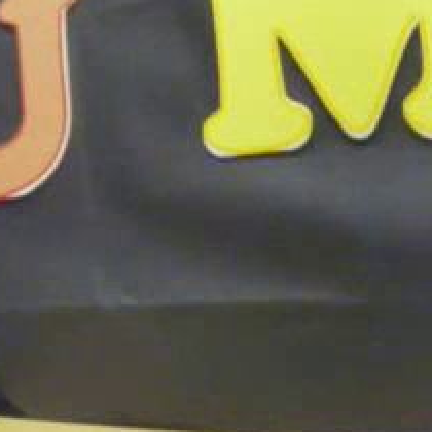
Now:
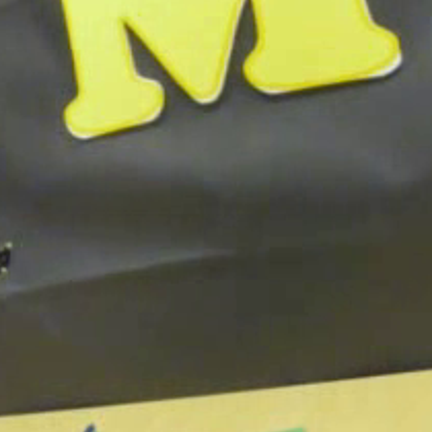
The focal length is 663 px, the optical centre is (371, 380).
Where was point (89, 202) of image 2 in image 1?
[217, 224]
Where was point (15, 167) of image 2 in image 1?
[143, 175]
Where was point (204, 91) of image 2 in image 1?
[357, 124]
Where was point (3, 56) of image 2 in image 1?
[141, 55]
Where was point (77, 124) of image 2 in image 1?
[214, 140]
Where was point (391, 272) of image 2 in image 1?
out of view
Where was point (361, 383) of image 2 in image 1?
out of view
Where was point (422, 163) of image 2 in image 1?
out of view
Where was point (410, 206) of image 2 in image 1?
out of view
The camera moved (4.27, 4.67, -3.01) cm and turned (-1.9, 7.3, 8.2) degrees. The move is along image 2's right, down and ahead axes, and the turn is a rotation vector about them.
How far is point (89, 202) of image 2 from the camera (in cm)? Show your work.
Same point in image 1: (217, 224)
Lens distortion: too large to triangulate
Estimated depth ~ 64.8 cm
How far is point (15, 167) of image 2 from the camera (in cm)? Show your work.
Same point in image 1: (143, 175)
Lens distortion: too large to triangulate
Estimated depth ~ 62.6 cm
